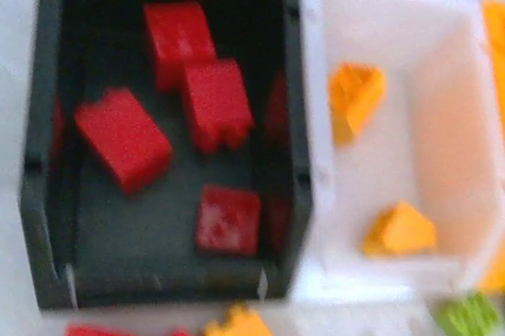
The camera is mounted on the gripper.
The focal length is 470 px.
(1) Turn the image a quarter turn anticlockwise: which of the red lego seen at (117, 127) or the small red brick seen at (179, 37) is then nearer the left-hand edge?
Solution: the small red brick
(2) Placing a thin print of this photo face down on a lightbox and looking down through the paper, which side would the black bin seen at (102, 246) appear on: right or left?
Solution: right
